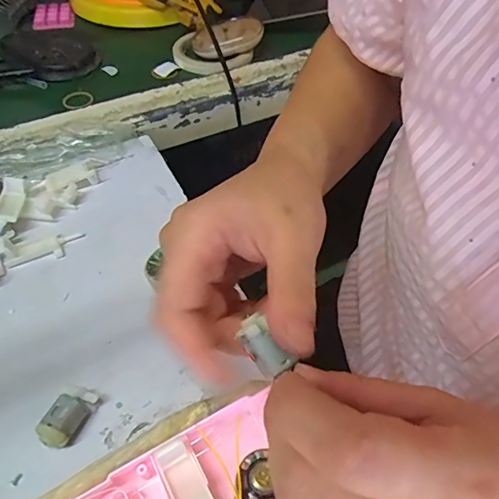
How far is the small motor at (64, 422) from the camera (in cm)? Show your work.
Edges: (87, 389), (46, 446)
Real size ≈ 4.2 cm
Size in pixels = √((87 − 46)² + (446 − 389)²) = 70 px
Focal length ≈ 460 px
Depth = focal length × real size ÷ size in pixels = 460 × 4.2 ÷ 70 = 27.6 cm
